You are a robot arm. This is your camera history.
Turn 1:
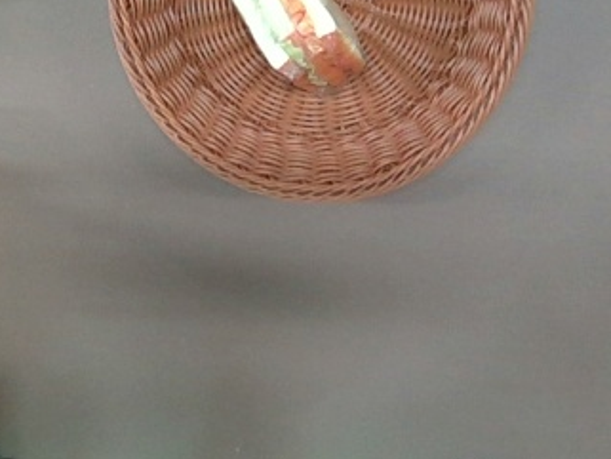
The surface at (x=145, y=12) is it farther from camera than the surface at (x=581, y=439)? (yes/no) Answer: No.
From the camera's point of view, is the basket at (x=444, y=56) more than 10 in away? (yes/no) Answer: Yes.
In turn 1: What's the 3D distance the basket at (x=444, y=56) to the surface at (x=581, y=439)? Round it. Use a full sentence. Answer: In the real scene, the basket at (x=444, y=56) and the surface at (x=581, y=439) are separated by 15 in, point to point.
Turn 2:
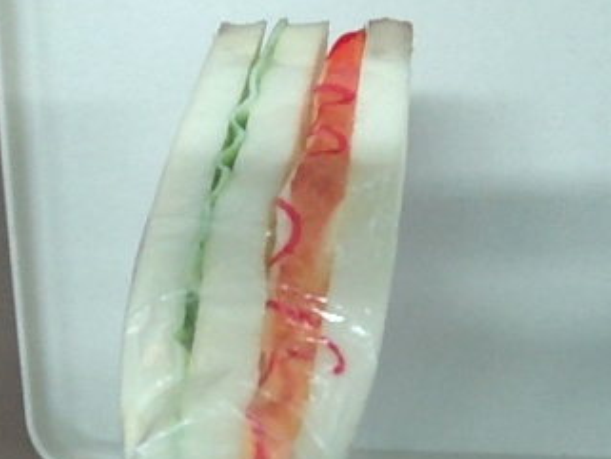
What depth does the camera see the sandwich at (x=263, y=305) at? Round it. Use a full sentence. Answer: Relative to the camera, the sandwich at (x=263, y=305) sits at a depth of 5 in.
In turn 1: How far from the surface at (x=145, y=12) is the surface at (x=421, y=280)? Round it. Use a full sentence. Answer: As the crow flies, the surface at (x=421, y=280) to the surface at (x=145, y=12) is 12 in.
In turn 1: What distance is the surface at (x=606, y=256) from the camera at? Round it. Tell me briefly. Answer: The depth of the surface at (x=606, y=256) is 24 in.
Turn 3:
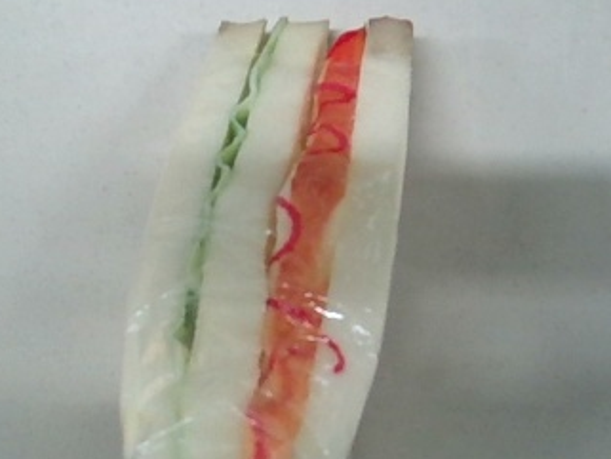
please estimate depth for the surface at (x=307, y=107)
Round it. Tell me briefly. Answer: The depth of the surface at (x=307, y=107) is 6 in.
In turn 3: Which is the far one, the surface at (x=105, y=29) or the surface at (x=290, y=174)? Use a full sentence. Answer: Comparing the surface at (x=105, y=29) with the surface at (x=290, y=174), the object at greater depth is the surface at (x=105, y=29).
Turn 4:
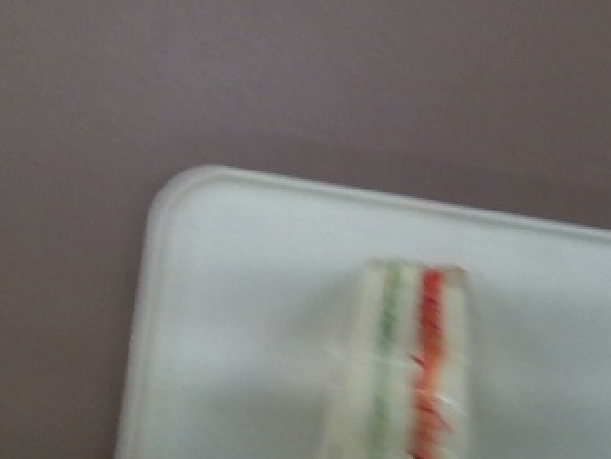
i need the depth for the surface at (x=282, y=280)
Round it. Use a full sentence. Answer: In this image, the depth of the surface at (x=282, y=280) is roughly 15 in.
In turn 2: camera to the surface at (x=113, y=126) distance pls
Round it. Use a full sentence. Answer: The camera is separated from the surface at (x=113, y=126) by 12 in.
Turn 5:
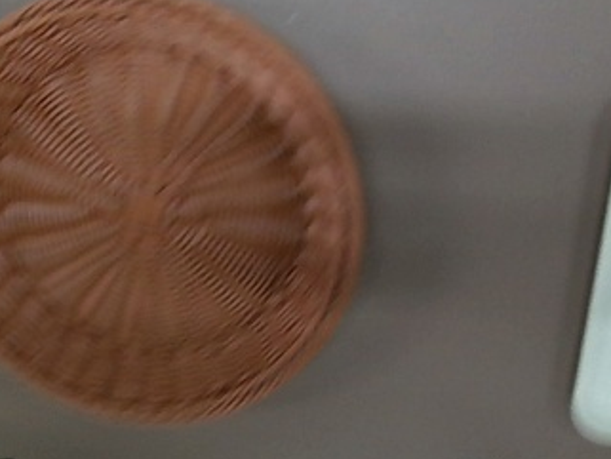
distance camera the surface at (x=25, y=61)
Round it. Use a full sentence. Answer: Relative to the camera, the surface at (x=25, y=61) sits at a depth of 18 in.
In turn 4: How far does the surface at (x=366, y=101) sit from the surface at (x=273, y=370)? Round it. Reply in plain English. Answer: Straight-line distance, the surface at (x=273, y=370) to the surface at (x=366, y=101): 6 in.
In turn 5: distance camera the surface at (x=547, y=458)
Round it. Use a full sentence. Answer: The range from the camera to the surface at (x=547, y=458) is 23 in.
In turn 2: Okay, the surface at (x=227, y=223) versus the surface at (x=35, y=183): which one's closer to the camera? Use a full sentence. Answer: Comparing how far the surface at (x=227, y=223) and the surface at (x=35, y=183) are from the camera, the nearer is the surface at (x=227, y=223).
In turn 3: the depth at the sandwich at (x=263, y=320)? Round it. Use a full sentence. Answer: The camera sees the sandwich at (x=263, y=320) at a depth of 5 in.
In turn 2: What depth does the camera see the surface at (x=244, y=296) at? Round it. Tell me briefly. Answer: The camera depth at the surface at (x=244, y=296) is 5 in.
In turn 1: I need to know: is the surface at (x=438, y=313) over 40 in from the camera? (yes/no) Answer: No.
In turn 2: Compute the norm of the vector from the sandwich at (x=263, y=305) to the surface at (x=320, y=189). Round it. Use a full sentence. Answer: The distance from the sandwich at (x=263, y=305) to the surface at (x=320, y=189) is 1 in.
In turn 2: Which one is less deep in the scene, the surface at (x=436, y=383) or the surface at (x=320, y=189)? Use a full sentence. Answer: Between the surface at (x=436, y=383) and the surface at (x=320, y=189), the one more in the foreground is the surface at (x=320, y=189).
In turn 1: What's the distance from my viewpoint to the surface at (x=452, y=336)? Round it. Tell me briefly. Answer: The camera depth at the surface at (x=452, y=336) is 25 in.
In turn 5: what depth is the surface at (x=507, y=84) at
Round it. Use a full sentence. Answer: Along the camera's viewing axis, the surface at (x=507, y=84) is 19 in out.
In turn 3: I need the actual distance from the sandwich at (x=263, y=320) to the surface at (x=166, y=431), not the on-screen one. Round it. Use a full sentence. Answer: A straight line from the sandwich at (x=263, y=320) to the surface at (x=166, y=431) would be 1 in long.
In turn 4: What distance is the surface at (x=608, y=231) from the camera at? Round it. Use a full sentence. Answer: From the look of it, the surface at (x=608, y=231) is 14 in from the camera.
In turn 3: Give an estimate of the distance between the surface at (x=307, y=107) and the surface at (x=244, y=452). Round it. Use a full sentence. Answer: The surface at (x=307, y=107) and the surface at (x=244, y=452) are 3 in apart.
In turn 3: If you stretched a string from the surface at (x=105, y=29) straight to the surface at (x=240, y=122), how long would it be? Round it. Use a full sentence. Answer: The direct distance between the surface at (x=105, y=29) and the surface at (x=240, y=122) works out to 3 in.
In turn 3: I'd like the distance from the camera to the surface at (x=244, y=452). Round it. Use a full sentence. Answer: The surface at (x=244, y=452) appears at a camera distance of 5 in.
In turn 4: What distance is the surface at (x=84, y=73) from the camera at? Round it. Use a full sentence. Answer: The estimated depth of the surface at (x=84, y=73) from the camera is 15 in.
